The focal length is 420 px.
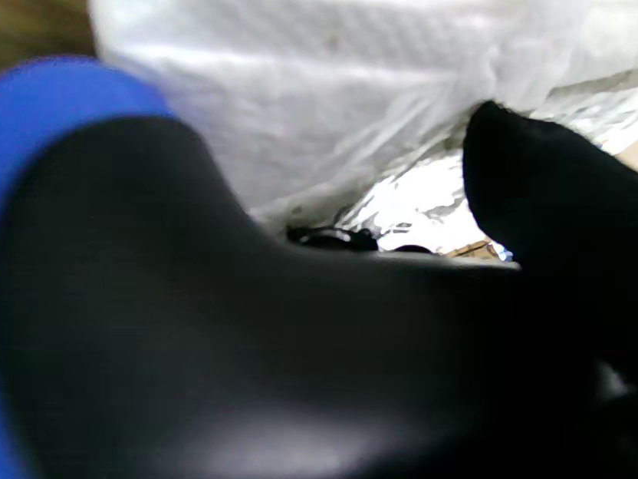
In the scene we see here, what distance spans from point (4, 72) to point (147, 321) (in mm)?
36

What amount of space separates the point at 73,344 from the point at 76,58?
3.6 centimetres

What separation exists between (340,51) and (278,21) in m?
0.01

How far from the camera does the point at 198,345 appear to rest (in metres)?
0.05

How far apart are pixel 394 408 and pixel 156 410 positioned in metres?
0.03

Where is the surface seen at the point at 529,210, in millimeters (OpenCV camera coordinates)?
(35, -5, 67)

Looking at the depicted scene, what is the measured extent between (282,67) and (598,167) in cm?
5.3

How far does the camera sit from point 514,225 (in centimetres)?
6.9

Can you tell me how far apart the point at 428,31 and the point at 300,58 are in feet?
0.08

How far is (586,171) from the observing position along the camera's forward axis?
0.06 m

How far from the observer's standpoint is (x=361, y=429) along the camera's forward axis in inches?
1.87

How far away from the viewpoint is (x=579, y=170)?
6.3 centimetres

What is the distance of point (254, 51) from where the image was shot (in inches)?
2.49

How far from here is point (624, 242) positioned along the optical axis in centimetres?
5.4

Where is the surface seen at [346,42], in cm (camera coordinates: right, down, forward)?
(0.5, -3.2, 6.7)

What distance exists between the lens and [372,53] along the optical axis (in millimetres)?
71

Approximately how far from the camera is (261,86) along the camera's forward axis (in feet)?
0.22

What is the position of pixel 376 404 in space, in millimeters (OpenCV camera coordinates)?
(7, 19, 49)
